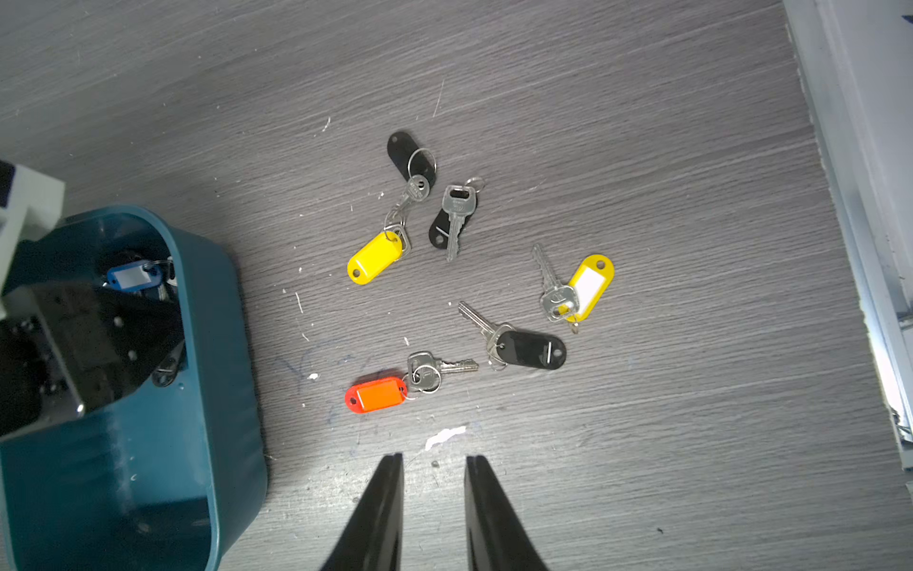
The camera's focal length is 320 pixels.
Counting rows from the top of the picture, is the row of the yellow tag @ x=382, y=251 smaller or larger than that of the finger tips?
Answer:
Smaller
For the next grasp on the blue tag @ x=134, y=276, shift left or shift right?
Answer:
Left
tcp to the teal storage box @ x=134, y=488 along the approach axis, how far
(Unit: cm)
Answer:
~11 centimetres
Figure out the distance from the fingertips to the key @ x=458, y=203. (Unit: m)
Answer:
~0.18 metres
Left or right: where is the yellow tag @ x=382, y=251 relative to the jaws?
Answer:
Left
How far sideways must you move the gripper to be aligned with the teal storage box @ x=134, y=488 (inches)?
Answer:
Left by 10 inches
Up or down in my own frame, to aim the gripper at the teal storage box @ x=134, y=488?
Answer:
Down
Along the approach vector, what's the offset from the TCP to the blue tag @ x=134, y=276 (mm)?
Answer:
~164 millimetres
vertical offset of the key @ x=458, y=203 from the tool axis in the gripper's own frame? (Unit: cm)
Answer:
Up by 3 centimetres
